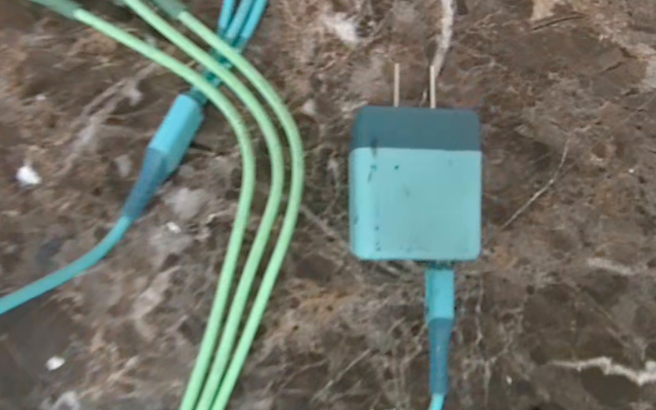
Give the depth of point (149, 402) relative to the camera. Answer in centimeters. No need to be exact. ~19 centimeters.
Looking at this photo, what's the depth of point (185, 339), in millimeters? ~193 millimeters.
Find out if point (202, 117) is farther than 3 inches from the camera Yes.
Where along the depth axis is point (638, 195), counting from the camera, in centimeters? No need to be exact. ~21 centimeters.
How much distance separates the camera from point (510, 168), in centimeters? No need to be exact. ~20 centimeters.
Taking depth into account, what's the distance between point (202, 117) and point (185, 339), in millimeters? ~68 millimeters.
